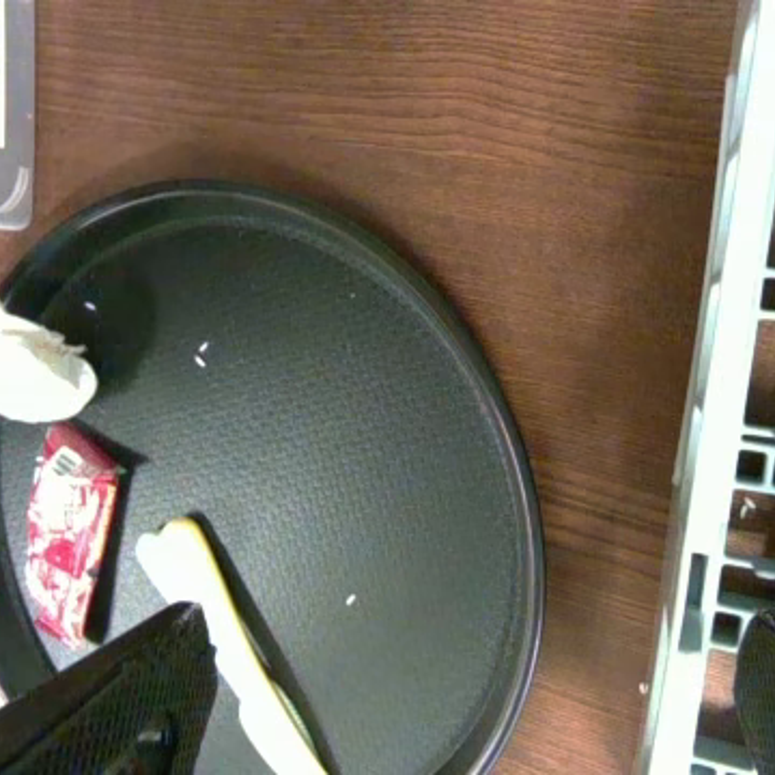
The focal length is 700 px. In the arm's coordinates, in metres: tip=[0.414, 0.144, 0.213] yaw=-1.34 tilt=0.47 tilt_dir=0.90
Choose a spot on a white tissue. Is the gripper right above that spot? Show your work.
White tissue: at (35, 384)
Where the gripper would land: (632, 437)
Gap right in the picture ≈ -0.298 m
Gap up in the picture ≈ 0.017 m
Picture right, in the arm's axes = (cos(yaw), sin(yaw)) = (cos(-1.34), sin(-1.34)) = (0.229, -0.973)
Picture up, in the arm's axes = (-sin(yaw), cos(yaw)) = (0.973, 0.229)
Move = gap right × picture right + gap up × picture up = -0.298 × (0.229, -0.973) + 0.017 × (0.973, 0.229) = (-0.052, 0.294) m
New position = tip + move = (0.414, 0.144) + (-0.052, 0.294) = (0.362, 0.438) m
Length of the move = √((-0.052)² + 0.294²) = 0.299 m
Lined up (within 0.02 m)? 0.299 ≥ 0.02, so no
